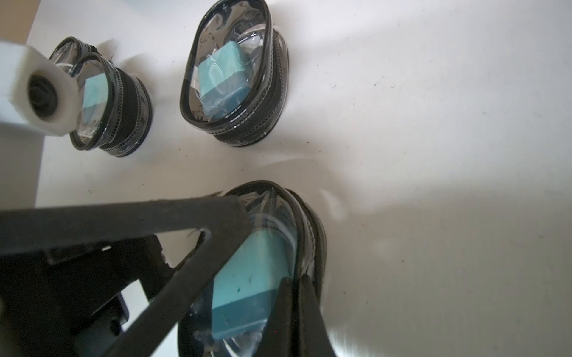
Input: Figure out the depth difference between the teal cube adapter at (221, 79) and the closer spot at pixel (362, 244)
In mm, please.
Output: It's 22 mm farther away.
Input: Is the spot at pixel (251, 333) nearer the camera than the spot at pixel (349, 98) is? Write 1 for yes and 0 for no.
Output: 1
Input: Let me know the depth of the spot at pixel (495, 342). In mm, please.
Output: I'd say 95 mm.
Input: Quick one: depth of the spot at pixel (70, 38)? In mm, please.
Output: 243 mm from the camera.
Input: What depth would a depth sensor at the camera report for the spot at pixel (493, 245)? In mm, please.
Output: The camera is 102 mm from the spot at pixel (493, 245).
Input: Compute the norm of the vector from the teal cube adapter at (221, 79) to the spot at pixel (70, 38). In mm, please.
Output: Straight line: 256 mm.
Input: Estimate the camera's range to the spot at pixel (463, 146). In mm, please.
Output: Roughly 115 mm from the viewpoint.
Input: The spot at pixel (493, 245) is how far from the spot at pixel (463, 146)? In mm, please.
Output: roughly 51 mm
